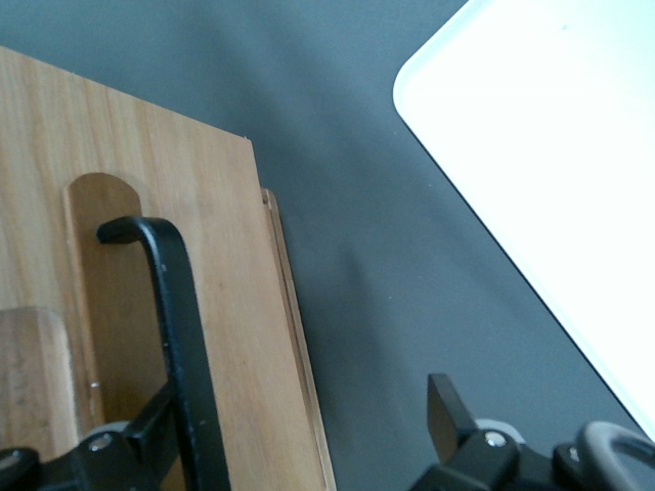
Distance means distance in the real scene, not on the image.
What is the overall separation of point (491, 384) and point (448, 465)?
28.7 centimetres

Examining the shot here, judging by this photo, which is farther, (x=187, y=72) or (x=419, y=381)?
(x=187, y=72)

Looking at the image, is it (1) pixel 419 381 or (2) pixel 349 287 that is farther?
(2) pixel 349 287

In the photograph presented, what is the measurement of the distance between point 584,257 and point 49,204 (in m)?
0.343

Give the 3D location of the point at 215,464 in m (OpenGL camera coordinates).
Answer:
(-0.034, -0.064, -0.114)

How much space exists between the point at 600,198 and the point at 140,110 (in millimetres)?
322

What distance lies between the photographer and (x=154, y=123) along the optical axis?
216 mm

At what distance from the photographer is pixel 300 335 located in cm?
42.0

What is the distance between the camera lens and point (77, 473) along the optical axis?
3.51 inches

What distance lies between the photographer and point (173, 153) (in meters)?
0.219

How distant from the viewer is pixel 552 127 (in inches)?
12.29

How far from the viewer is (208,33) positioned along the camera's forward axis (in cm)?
48.5

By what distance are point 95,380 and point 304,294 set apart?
0.297m

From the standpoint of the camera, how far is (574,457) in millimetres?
88

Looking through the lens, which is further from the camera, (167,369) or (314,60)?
(314,60)

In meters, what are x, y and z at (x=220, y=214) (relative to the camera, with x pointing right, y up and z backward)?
(-0.066, 0.019, -0.234)

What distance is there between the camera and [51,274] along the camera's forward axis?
144 mm
